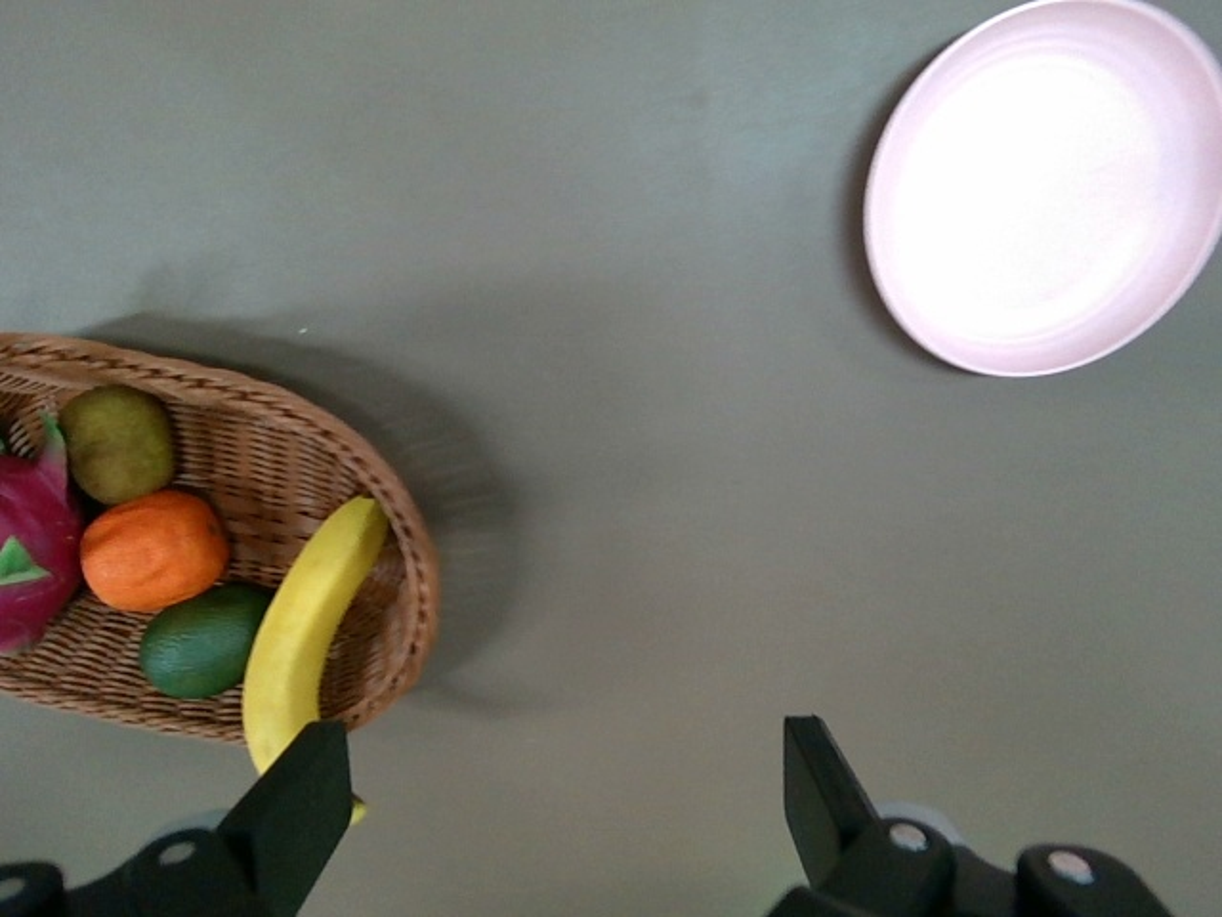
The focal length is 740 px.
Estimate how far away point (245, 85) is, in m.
0.413
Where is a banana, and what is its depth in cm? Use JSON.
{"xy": [333, 564], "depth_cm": 44.2}
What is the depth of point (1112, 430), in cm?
46.6
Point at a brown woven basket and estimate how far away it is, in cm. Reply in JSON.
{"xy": [270, 457], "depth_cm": 46.6}
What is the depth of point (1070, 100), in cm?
39.6
